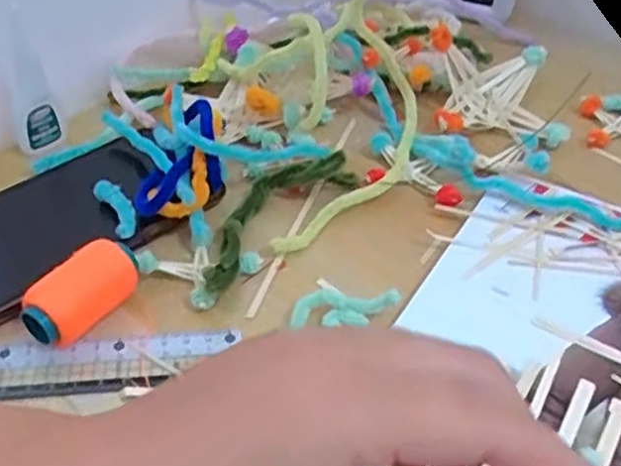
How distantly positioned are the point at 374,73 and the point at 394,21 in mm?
90

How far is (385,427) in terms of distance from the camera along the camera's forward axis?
0.516 feet

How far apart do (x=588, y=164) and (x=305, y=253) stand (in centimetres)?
18.9

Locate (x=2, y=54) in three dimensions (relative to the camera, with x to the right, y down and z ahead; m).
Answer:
(-0.162, -0.094, 0.369)

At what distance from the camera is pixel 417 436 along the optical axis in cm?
15.9

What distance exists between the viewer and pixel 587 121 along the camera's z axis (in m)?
0.457

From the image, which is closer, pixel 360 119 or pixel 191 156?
pixel 191 156

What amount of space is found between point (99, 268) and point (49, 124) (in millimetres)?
136

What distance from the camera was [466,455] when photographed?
162 millimetres

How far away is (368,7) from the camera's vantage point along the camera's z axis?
507mm

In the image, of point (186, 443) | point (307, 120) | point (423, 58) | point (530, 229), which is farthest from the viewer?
point (423, 58)

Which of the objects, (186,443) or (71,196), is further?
(71,196)

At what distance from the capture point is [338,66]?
0.472m

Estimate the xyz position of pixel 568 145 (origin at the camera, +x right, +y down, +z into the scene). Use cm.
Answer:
(15.8, -5.4, 43.6)

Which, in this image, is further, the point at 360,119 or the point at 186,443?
the point at 360,119

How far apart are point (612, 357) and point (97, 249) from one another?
0.779ft

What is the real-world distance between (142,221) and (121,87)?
5.23 inches

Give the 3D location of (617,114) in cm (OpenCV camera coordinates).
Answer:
(19.8, -7.6, 45.9)

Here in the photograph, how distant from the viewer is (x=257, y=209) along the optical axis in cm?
38.7

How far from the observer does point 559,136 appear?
0.432 meters

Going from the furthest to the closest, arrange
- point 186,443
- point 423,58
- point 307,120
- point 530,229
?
1. point 423,58
2. point 307,120
3. point 530,229
4. point 186,443

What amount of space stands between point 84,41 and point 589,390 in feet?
1.140

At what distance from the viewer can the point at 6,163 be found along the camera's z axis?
41.5 centimetres
